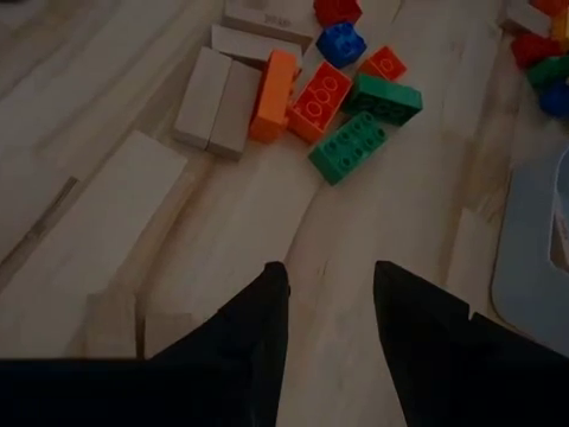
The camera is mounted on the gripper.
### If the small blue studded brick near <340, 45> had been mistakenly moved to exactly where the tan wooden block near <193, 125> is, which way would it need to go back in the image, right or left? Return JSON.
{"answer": "right"}

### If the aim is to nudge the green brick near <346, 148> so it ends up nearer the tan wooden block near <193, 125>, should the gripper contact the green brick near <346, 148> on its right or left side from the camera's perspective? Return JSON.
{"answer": "right"}

